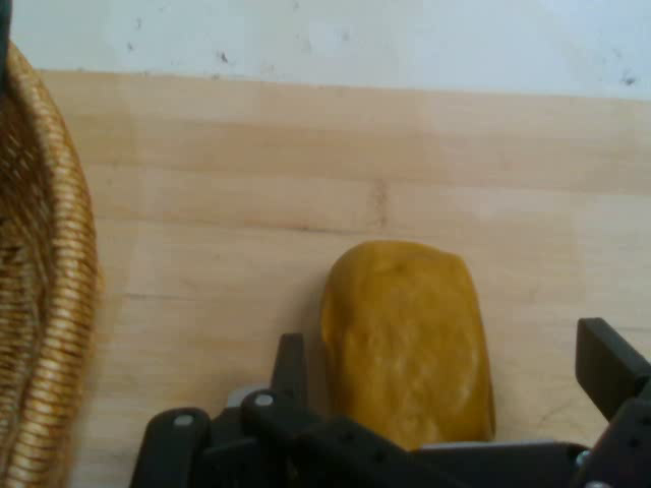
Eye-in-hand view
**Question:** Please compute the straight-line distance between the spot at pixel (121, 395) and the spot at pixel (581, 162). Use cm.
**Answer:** 21.7cm

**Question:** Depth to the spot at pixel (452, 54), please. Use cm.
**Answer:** 30.4cm

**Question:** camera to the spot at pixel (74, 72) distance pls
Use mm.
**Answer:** 293mm

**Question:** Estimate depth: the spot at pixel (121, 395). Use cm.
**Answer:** 23.8cm

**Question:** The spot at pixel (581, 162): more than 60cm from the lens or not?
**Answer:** no

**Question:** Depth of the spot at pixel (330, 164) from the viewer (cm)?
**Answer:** 27.4cm

